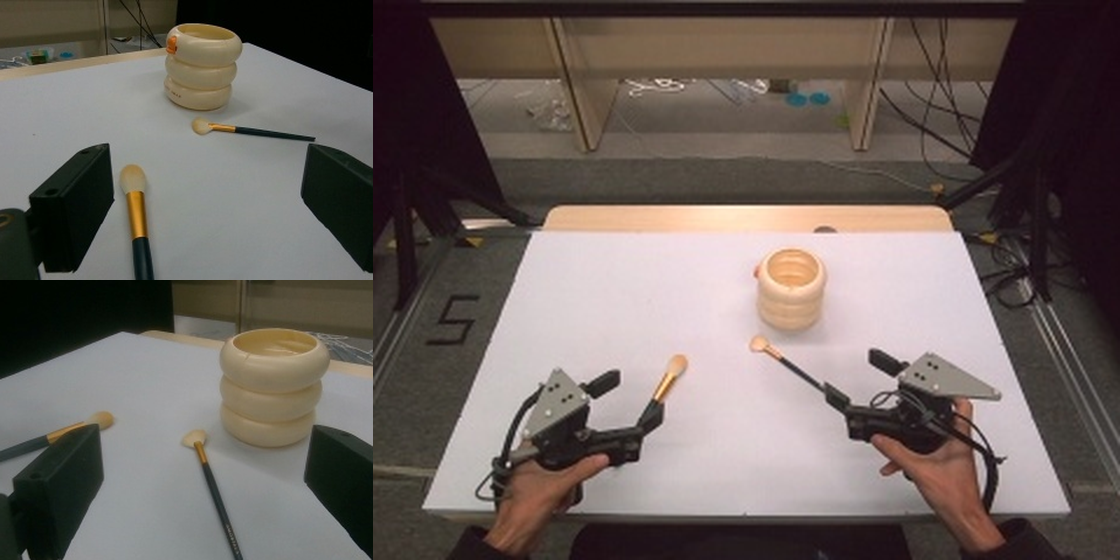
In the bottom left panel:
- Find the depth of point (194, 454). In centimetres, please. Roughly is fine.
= 29
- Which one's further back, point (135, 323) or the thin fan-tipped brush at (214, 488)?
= point (135, 323)
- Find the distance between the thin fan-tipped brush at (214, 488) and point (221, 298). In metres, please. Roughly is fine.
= 1.81
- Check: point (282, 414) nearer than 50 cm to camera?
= yes
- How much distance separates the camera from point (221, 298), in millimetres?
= 1812
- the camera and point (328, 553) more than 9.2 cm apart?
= yes
